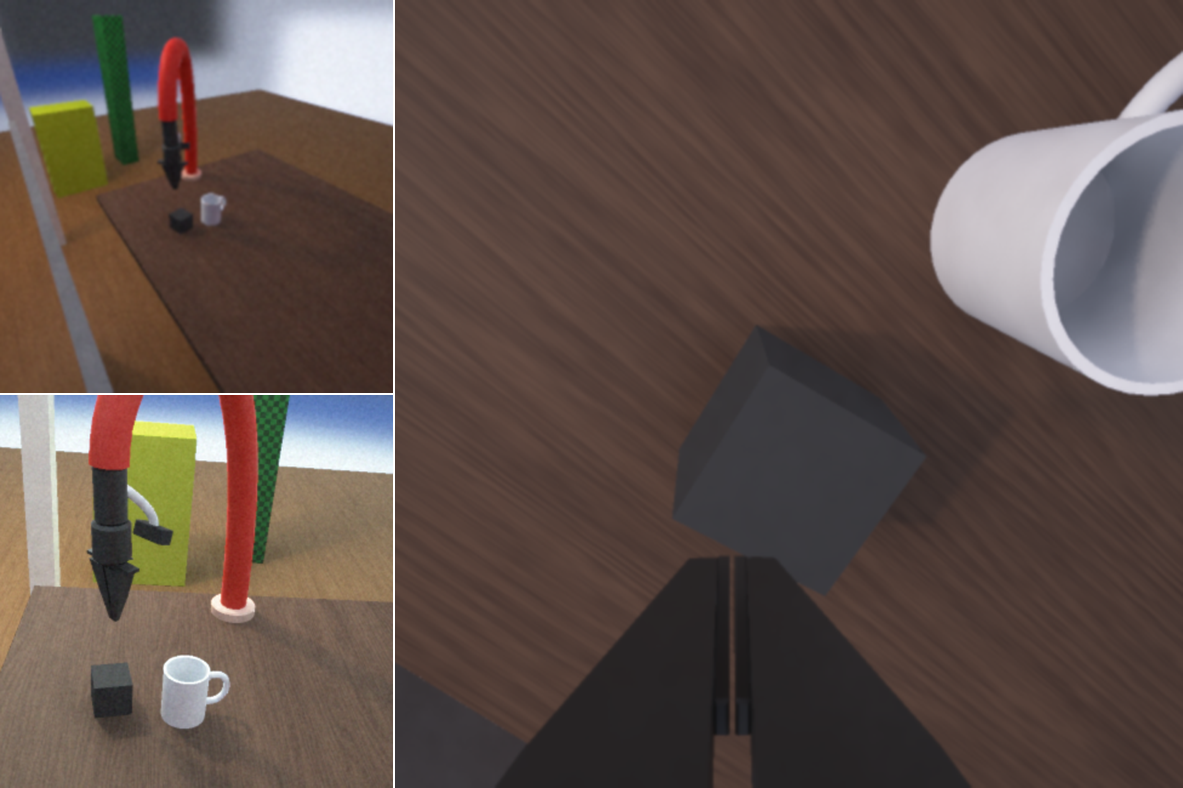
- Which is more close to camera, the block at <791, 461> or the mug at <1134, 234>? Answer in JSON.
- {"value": "block"}
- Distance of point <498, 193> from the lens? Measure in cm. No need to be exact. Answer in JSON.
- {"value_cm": 23}
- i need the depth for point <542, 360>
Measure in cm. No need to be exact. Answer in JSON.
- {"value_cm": 24}
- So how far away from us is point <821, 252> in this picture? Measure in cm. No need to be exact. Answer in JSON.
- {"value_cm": 24}
